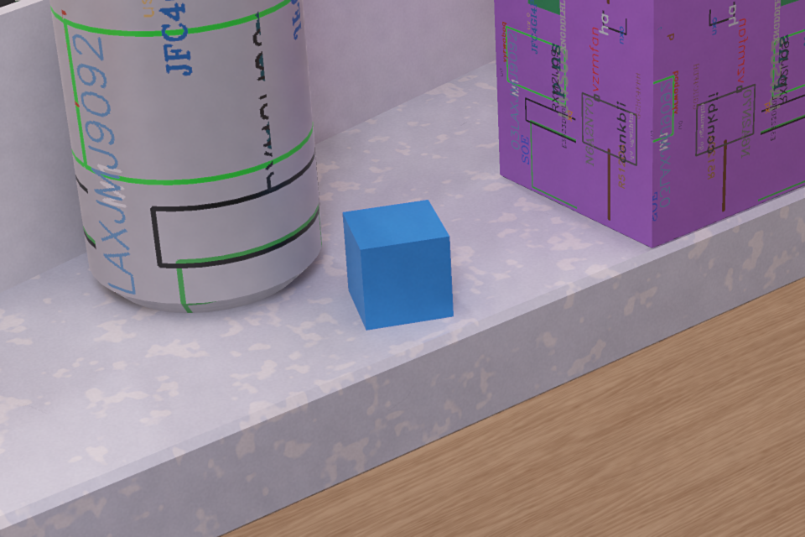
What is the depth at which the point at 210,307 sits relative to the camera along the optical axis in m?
0.481

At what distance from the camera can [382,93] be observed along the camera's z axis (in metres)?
0.598

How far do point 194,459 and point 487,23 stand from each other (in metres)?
0.249

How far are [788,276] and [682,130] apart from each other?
0.234ft

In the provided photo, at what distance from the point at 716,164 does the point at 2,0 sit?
216 mm

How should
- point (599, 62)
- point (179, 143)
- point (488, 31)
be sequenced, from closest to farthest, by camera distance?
point (179, 143) < point (599, 62) < point (488, 31)

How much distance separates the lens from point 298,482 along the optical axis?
0.452 m

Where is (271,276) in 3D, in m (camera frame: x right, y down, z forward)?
(-0.034, 0.002, 0.481)

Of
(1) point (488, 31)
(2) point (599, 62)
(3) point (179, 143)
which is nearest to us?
(3) point (179, 143)

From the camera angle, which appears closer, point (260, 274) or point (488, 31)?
point (260, 274)

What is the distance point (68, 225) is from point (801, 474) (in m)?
1.530

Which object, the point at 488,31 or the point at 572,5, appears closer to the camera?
the point at 572,5

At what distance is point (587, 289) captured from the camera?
19.29 inches

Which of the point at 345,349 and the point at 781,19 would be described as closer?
the point at 345,349

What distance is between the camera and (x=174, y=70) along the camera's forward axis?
1.468 ft

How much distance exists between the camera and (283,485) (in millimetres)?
449

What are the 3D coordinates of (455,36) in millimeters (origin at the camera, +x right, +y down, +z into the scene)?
(18, -78, 618)

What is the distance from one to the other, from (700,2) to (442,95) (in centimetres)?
14.6

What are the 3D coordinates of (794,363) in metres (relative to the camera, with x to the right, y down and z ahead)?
(0.454, 0.110, 2.139)

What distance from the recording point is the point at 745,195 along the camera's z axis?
518mm

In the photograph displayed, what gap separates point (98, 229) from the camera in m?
0.480

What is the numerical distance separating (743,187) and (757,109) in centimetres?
2.3

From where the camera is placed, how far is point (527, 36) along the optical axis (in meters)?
0.518
